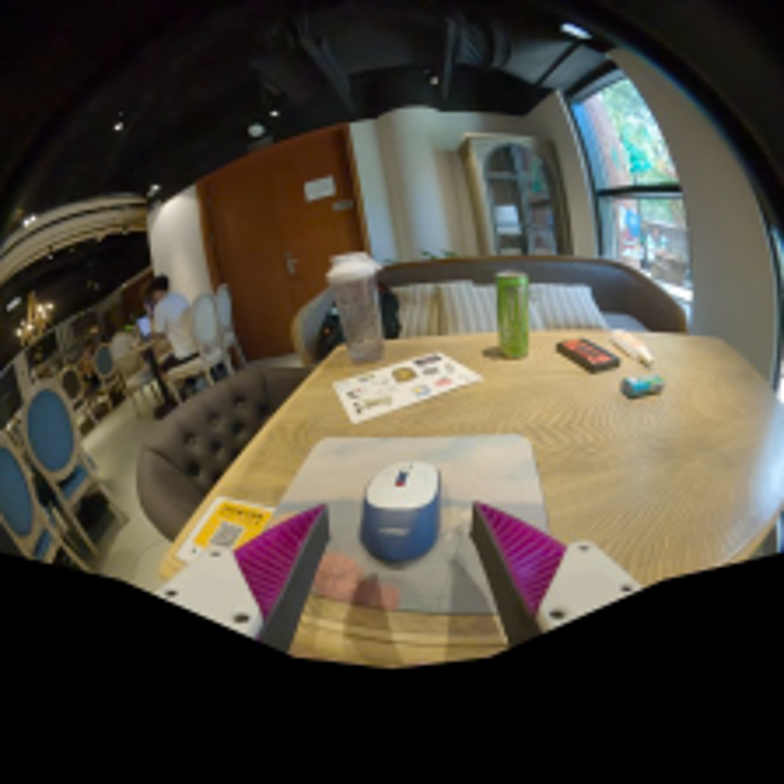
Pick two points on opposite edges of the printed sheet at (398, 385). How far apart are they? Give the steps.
Actual span ≈ 22.4 cm
Edges: (340, 405), (463, 364)
Apparent span = √((463 - 340)² + (405 - 364)²) = 130 px
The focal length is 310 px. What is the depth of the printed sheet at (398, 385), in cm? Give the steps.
Depth = focal length · actual span / apparent span = 310 · 22.4 / 130 = 53.4 cm
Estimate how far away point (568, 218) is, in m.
2.08
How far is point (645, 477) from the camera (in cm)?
22.4
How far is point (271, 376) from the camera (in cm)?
85.9
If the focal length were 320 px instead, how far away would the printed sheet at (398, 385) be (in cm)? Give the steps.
Depth = focal length · actual span / apparent span = 320 · 22.4 / 130 = 55.1 cm
